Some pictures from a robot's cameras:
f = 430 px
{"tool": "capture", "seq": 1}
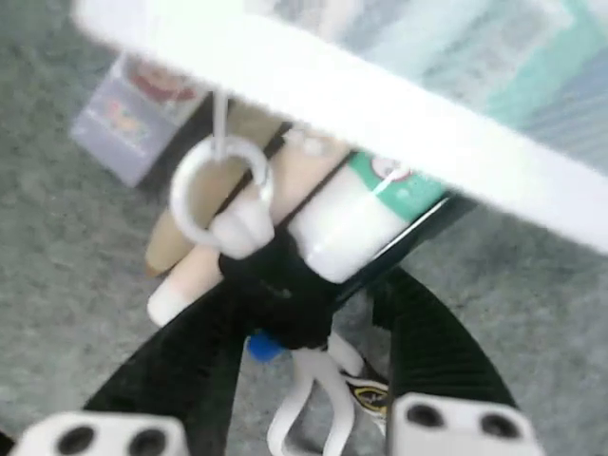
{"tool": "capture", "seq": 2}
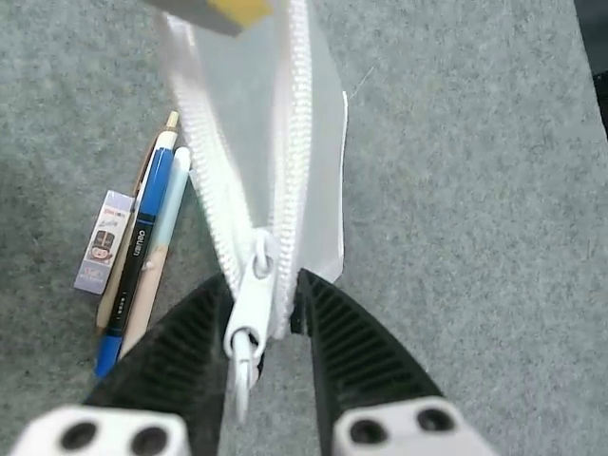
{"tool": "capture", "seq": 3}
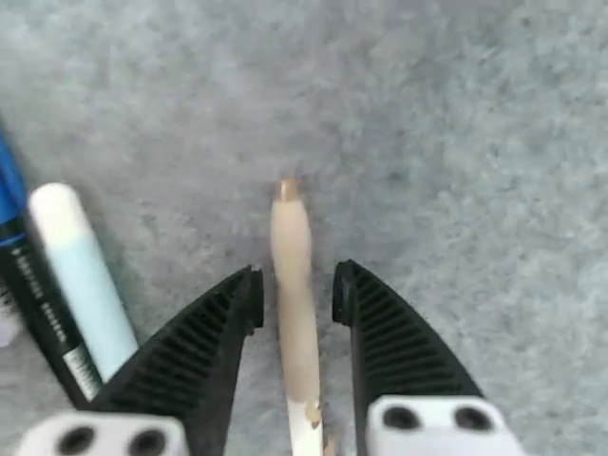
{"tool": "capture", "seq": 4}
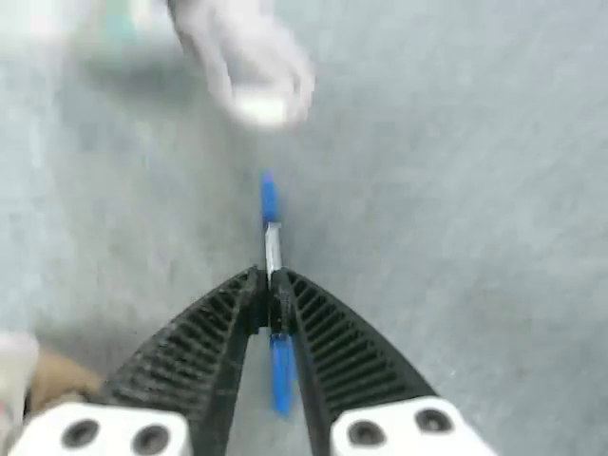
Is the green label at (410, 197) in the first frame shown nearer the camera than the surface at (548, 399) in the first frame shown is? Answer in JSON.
{"answer": true}

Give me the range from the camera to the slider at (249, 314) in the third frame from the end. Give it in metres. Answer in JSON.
{"answer_m": 0.110}

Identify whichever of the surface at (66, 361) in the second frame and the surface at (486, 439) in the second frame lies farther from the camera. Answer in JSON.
{"answer": "surface at (486, 439) in the second frame"}

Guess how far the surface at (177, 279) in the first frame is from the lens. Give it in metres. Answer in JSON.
{"answer_m": 0.111}

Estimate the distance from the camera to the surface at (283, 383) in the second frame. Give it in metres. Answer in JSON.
{"answer_m": 0.299}

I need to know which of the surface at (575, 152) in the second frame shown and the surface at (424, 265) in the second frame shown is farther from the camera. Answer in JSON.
{"answer": "surface at (575, 152) in the second frame shown"}

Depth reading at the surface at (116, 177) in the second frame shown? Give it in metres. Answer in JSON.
{"answer_m": 0.263}

